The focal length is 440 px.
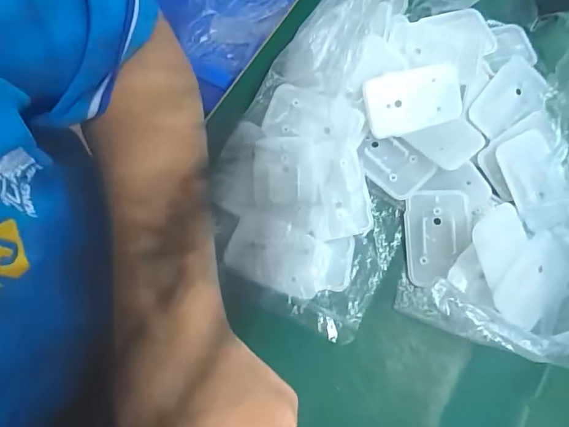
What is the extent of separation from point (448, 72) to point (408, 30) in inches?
1.89

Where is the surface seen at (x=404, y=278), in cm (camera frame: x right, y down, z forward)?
(8.5, 4.6, 30.7)

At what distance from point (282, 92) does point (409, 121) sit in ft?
0.311

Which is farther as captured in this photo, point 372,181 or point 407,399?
point 372,181

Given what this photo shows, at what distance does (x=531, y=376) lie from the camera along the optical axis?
28.6 cm

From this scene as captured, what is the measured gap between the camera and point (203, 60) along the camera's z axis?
650 millimetres

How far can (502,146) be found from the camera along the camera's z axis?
0.318 metres

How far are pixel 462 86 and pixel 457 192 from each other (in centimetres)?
7.8

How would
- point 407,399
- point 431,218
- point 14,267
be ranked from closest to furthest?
point 14,267, point 407,399, point 431,218

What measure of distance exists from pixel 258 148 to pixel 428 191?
12.9 cm

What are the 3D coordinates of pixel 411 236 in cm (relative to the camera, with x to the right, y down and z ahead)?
(9.2, 1.7, 31.5)

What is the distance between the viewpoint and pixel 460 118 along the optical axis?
32.0 centimetres

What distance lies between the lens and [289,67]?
12.33 inches

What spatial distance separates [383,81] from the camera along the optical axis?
0.314 metres

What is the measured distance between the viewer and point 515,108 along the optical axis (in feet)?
1.097

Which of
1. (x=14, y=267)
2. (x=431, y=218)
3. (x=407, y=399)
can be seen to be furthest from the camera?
(x=431, y=218)

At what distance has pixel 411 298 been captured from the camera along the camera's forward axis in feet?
0.993

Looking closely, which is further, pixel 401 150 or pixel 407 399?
pixel 401 150

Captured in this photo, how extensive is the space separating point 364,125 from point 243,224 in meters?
0.115

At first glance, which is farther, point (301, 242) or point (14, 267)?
point (301, 242)

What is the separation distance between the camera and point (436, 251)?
30.7cm

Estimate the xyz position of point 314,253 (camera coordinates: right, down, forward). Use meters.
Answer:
(0.021, 0.027, 0.300)

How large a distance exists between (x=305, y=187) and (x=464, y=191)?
0.115 m
